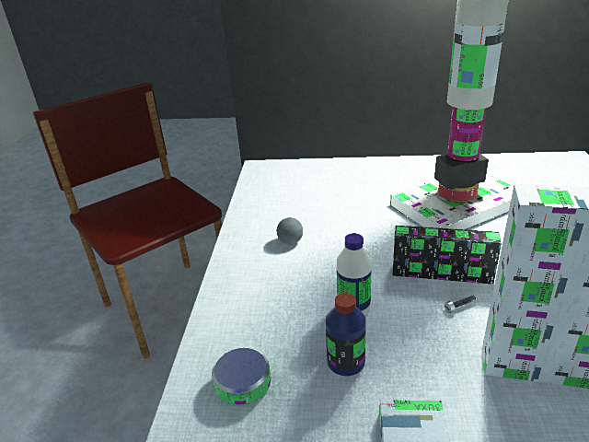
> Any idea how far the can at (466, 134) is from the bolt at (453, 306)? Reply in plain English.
That's roughly 37.4 cm.
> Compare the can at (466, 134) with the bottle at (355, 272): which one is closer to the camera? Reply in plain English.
The bottle is nearer the lens.
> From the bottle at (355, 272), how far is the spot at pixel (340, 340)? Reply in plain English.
~12.8 cm
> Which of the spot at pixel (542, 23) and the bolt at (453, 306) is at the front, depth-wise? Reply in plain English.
It looks like the bolt at (453, 306) is nearer.
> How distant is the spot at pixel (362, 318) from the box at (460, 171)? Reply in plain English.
Approximately 48.7 cm.
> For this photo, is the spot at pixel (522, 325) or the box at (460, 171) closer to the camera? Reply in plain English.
It's the spot at pixel (522, 325).
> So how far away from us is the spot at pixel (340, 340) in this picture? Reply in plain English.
Depth: 71.1 cm.
